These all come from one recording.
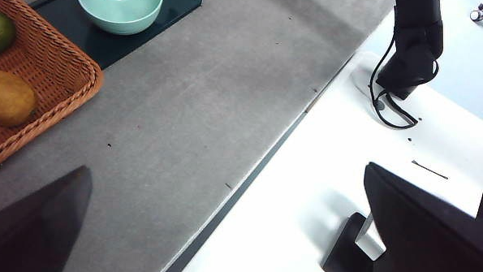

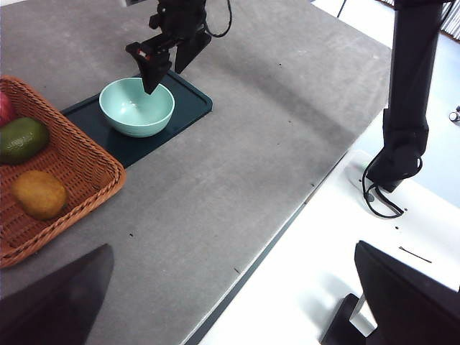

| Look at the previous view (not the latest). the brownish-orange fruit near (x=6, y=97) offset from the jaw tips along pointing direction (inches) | 11 |
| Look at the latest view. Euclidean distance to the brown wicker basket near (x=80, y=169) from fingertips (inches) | 17 |
